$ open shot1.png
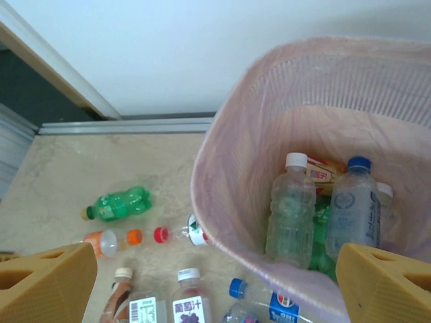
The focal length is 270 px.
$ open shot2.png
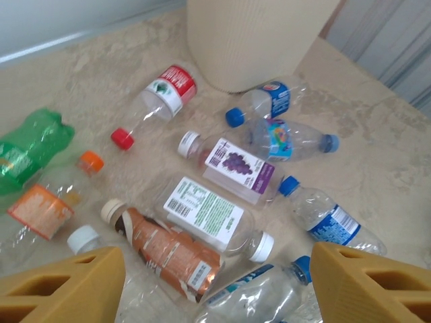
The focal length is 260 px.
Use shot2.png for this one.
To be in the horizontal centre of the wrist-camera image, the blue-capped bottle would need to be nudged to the left.
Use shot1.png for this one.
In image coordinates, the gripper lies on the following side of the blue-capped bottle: left.
